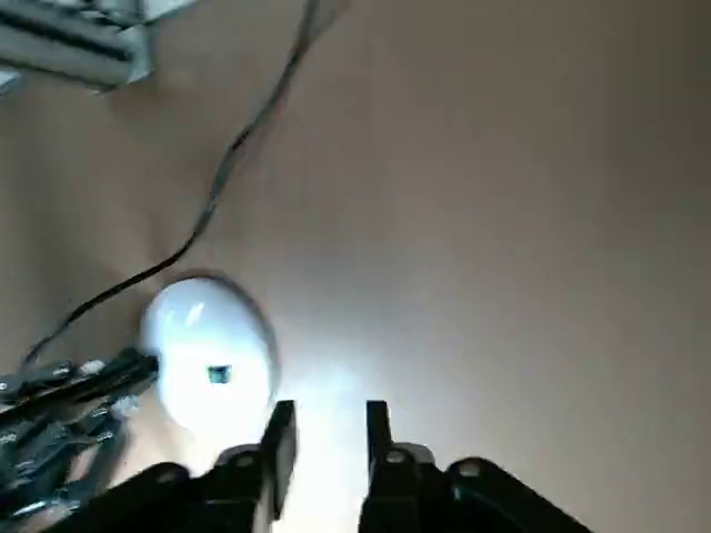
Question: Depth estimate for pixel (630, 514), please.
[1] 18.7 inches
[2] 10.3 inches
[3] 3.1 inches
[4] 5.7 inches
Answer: 2

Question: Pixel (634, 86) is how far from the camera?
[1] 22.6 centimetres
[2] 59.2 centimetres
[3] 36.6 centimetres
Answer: 1

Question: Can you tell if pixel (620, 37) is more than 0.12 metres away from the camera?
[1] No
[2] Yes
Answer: 2

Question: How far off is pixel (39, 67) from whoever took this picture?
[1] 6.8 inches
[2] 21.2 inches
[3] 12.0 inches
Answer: 3

